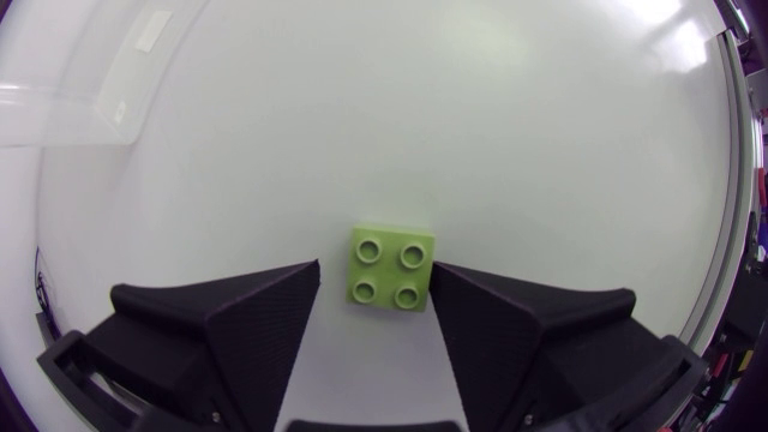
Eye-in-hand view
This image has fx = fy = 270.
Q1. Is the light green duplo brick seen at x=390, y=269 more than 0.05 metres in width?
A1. No.

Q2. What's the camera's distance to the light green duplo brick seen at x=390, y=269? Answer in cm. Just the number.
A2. 10.1

